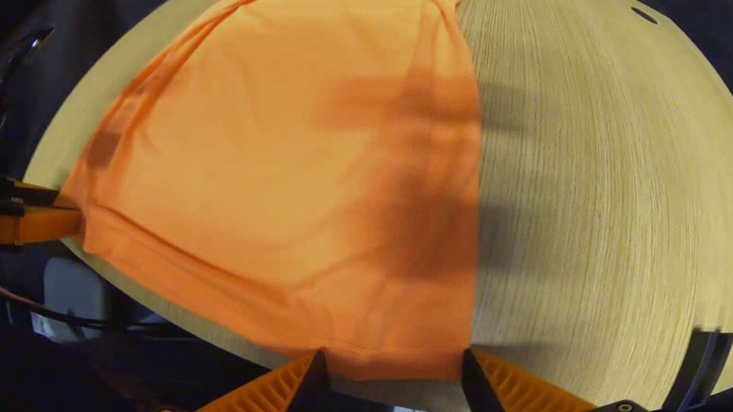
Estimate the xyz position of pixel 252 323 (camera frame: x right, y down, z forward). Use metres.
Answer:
(-0.063, 0.070, 0.142)

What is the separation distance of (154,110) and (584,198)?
0.320 metres

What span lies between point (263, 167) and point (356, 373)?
5.31 inches

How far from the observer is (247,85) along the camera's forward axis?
0.189 m

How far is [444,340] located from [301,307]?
7.1 centimetres

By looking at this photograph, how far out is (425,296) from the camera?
0.133 m

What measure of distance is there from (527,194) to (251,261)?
15.1 cm

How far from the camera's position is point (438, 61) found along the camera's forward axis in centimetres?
17.6

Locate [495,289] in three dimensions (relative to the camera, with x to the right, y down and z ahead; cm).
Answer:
(6.1, 4.5, 13.0)

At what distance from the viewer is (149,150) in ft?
0.598

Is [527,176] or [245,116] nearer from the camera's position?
[527,176]

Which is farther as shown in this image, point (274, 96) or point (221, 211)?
point (274, 96)

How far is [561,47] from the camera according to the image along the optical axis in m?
0.186

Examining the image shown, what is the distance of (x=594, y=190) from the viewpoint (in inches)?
5.49

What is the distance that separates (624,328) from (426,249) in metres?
0.130

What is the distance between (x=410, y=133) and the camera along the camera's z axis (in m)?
0.160

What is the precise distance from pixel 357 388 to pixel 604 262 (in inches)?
6.09

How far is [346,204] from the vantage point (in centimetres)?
15.2

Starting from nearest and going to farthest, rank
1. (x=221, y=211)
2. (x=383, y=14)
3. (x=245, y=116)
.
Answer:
1. (x=221, y=211)
2. (x=245, y=116)
3. (x=383, y=14)

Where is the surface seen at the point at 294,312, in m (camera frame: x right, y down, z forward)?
(-0.037, 0.059, 0.138)

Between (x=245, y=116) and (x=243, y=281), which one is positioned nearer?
(x=243, y=281)

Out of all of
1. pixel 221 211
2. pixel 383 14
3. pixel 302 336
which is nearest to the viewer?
pixel 302 336

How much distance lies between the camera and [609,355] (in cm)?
10.6
